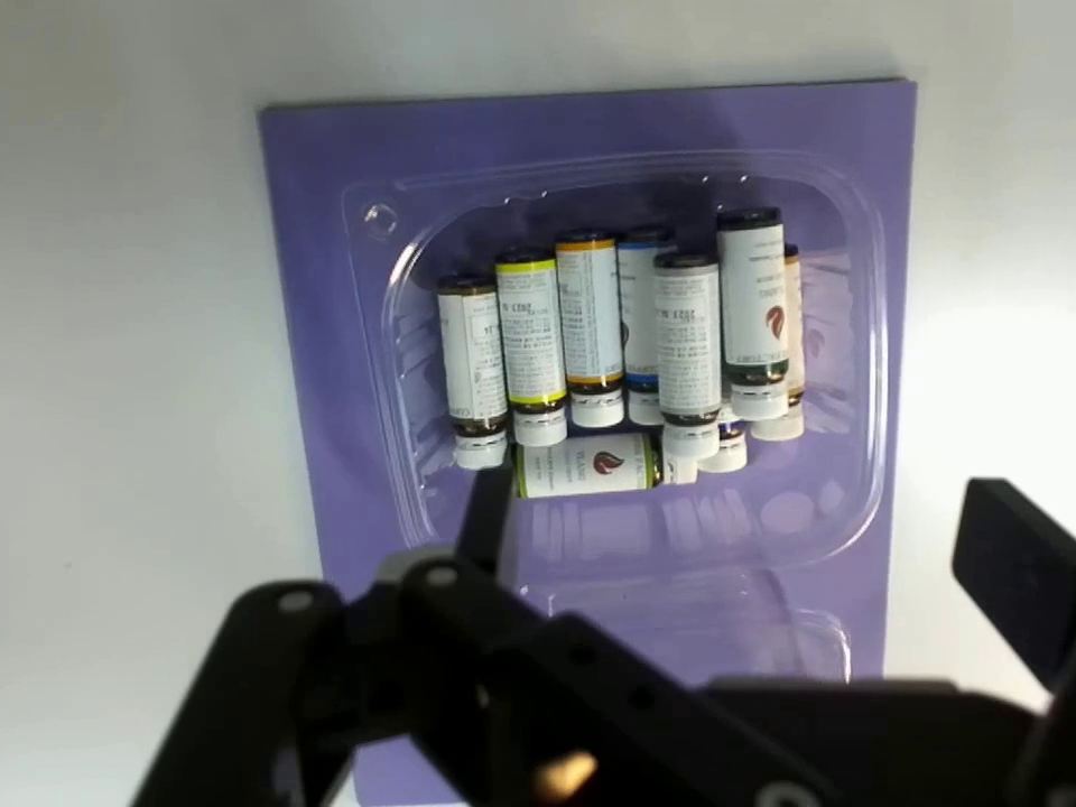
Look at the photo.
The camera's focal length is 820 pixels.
> Tell me the width of the higher-looking bottle seen at column 749, row 228 in the real world. In mm, please. Return JSON.
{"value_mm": 24}
> How distant is the lower-looking bottle seen at column 610, row 463 from the higher-looking bottle seen at column 749, row 228 in mm? Return JSON.
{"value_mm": 108}
> Please tell me how long the higher-looking bottle seen at column 749, row 228 is. In mm, please. Return JSON.
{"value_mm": 79}
